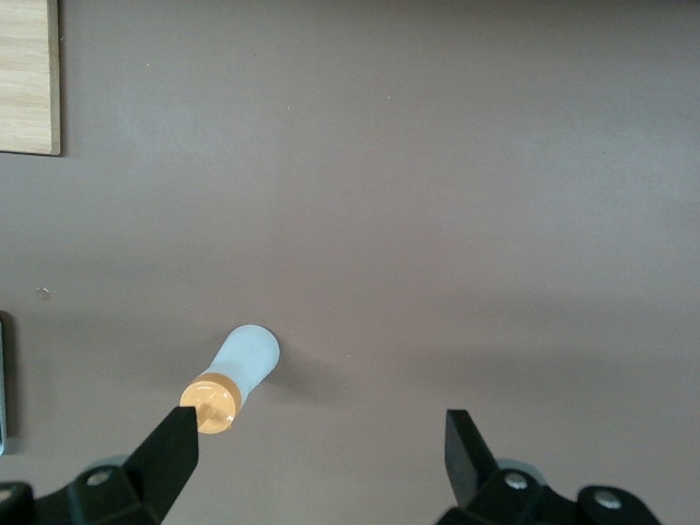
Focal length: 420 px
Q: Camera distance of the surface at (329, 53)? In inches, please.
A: Approx. 19.0 inches
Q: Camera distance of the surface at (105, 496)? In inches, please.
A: Approx. 3.9 inches
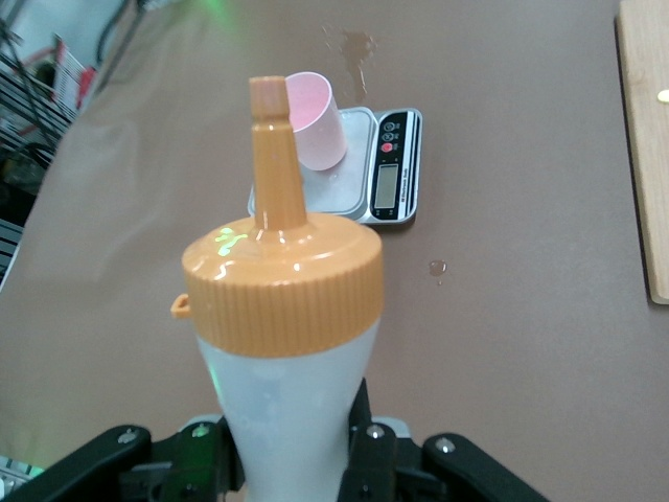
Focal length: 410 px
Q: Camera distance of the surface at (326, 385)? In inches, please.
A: Approx. 3.8 inches
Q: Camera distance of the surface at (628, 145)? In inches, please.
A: Approx. 15.5 inches
